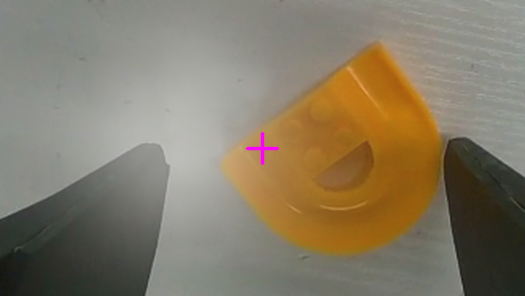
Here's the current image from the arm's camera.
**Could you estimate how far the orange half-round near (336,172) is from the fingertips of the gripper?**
1 centimeter

